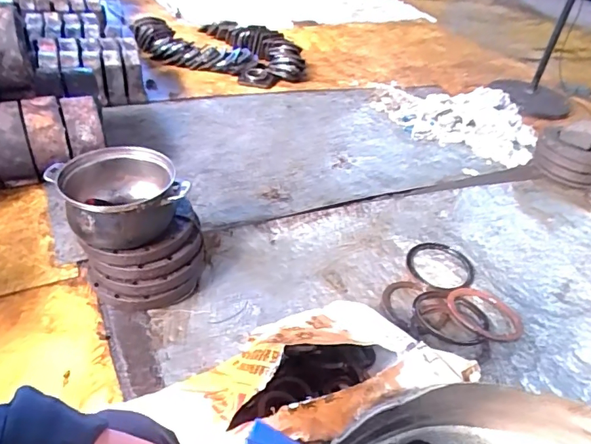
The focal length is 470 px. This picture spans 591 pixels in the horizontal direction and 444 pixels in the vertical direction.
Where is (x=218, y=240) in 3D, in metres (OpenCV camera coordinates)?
(-0.193, 0.047, 1.174)

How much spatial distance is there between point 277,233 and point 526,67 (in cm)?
147.9

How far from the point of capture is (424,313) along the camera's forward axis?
105.6cm

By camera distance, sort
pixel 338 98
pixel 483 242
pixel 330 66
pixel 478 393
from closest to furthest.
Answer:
pixel 478 393 < pixel 483 242 < pixel 338 98 < pixel 330 66

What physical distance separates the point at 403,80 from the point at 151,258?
4.382 feet

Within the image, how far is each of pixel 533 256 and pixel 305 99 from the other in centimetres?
108.4

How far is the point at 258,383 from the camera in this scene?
2.128 ft

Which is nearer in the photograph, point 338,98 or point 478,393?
point 478,393

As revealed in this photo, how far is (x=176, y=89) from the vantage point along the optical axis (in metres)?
2.203

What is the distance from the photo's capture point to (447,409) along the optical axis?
0.538m

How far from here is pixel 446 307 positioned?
106.4cm

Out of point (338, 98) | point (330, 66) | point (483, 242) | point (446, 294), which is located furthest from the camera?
point (330, 66)

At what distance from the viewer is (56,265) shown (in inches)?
44.21

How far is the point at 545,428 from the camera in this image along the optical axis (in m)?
0.550

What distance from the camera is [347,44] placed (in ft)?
7.060

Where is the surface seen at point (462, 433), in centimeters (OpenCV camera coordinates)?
(20.4, 25.9, 57.0)

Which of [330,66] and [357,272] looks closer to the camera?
[357,272]

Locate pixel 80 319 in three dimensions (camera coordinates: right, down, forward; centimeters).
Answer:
(-46.5, 21.0, 101.3)

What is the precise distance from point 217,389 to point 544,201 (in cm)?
109.7

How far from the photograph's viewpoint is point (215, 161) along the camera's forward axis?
1.583 metres

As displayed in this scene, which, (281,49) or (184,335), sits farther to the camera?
(281,49)

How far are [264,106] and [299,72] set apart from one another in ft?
1.649

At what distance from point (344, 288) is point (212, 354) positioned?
34.7cm
